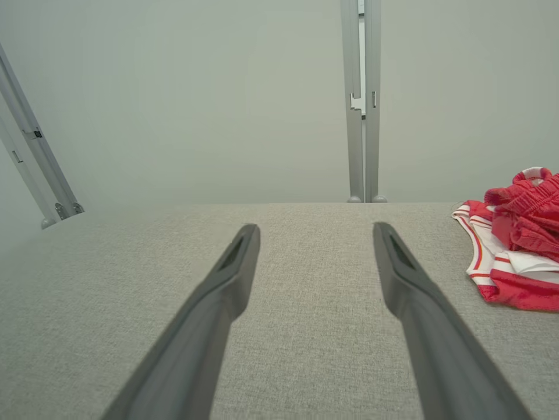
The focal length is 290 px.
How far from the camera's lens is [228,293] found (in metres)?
0.083

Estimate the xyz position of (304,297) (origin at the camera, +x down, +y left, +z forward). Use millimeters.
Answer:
(87, -26, 285)

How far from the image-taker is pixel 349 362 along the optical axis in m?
0.220

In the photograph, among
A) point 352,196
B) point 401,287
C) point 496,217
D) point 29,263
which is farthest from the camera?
point 352,196

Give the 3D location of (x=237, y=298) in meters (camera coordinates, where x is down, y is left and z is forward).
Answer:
(0.026, 0.012, 0.087)

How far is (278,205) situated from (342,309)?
27.0 cm

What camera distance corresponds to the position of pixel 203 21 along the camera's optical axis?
0.667 metres

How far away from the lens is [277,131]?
2.432 ft

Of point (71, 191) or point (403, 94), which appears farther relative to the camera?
point (71, 191)

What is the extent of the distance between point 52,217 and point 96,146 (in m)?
0.284

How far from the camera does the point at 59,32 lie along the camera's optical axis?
2.577 ft

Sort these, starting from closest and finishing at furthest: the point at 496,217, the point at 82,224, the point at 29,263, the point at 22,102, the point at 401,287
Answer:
the point at 401,287
the point at 496,217
the point at 29,263
the point at 82,224
the point at 22,102

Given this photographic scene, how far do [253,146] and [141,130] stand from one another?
13.38 inches

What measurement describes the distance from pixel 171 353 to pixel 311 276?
0.255 metres

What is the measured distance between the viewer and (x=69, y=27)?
30.27 inches

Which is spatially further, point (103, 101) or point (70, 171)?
point (70, 171)

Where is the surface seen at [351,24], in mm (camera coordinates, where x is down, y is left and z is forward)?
(-383, -151, 581)

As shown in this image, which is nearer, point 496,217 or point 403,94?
point 496,217

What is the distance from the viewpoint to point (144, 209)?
0.571 m

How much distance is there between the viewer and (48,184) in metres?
0.973

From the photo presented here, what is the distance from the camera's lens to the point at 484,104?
1.881 ft

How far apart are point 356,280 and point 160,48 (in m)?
0.738

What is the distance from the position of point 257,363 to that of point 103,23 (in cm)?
87.9
